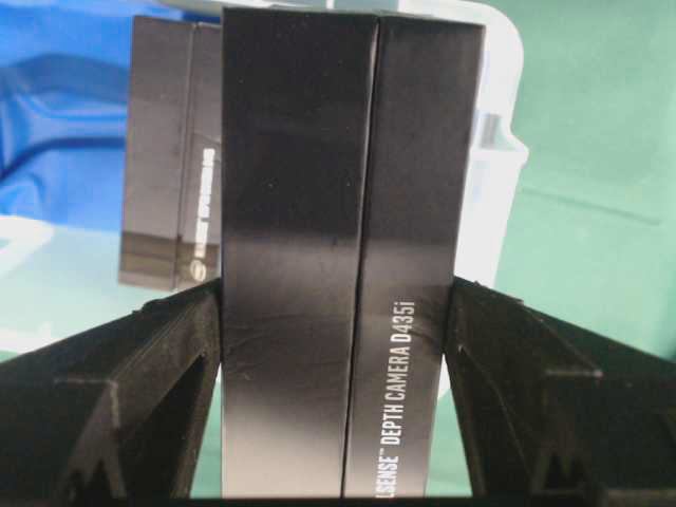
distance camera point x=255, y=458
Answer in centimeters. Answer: 16.1 centimeters
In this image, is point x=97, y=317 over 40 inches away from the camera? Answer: no
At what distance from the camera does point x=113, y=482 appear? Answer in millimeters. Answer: 98 millimeters
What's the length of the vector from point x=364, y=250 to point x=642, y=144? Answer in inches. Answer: 14.4 inches
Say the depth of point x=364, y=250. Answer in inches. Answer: 5.8 inches
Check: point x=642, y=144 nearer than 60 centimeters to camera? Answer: yes
